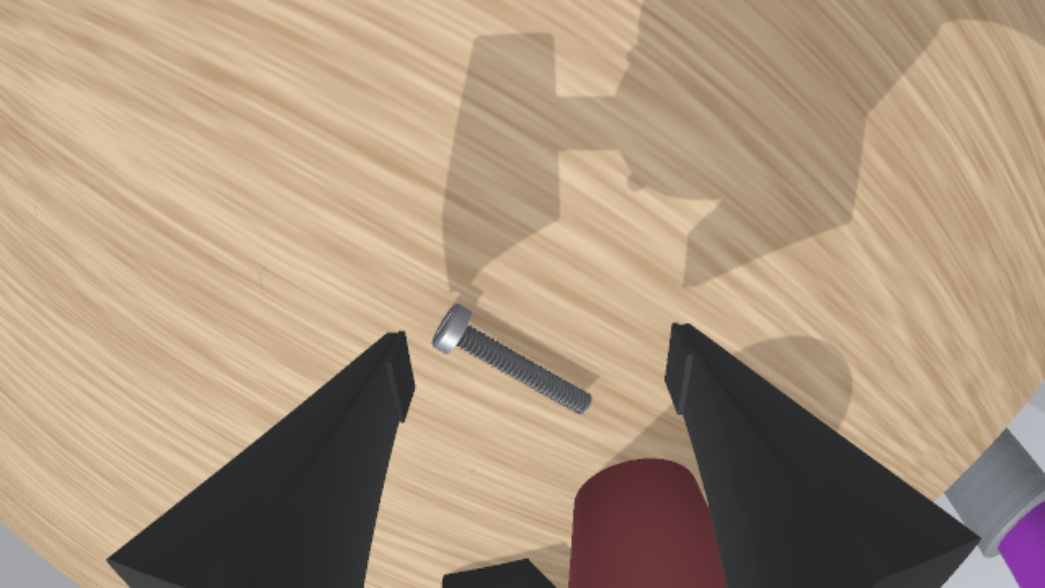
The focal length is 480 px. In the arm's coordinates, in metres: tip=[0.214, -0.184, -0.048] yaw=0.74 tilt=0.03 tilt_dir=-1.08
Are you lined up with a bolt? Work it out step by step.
Bolt: pixel (506, 360)
Going straight down, the gripper lands at: (538, 300)
Gap right in the picture ≈ -0.011 m
Gap up in the picture ≈ -0.015 m
Picture right, in the arm's axes = (cos(yaw), sin(yaw)) = (cos(0.74), sin(0.74)) = (0.738, 0.674)
Picture up, in the arm's axes = (-sin(yaw), cos(yaw)) = (-0.674, 0.738)
Move = gap right · picture right + gap up · picture up = -0.011 · (0.738, 0.674) + (-0.015) · (-0.674, 0.738) = (0.002, -0.018) m
Goal = tip + move = (0.214, -0.184) + (0.002, -0.018) = (0.216, -0.202) m
Distance to move = √(0.002² + (-0.018)²) = 0.018 m
Lined up (within 0.02 m)? 0.018 < 0.02, so yes
